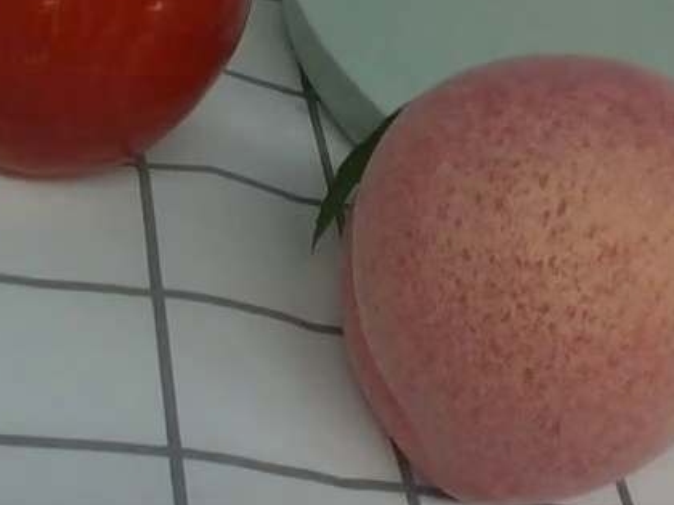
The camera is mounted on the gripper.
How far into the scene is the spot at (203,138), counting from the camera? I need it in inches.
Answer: 12.8 inches
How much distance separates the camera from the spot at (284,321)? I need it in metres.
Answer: 0.292 metres
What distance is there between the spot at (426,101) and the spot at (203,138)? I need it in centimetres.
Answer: 8.9 centimetres
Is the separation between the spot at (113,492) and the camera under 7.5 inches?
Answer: no
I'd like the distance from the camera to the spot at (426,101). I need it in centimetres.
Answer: 24.7 centimetres
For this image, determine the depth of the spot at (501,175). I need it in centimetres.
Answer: 23.4 centimetres
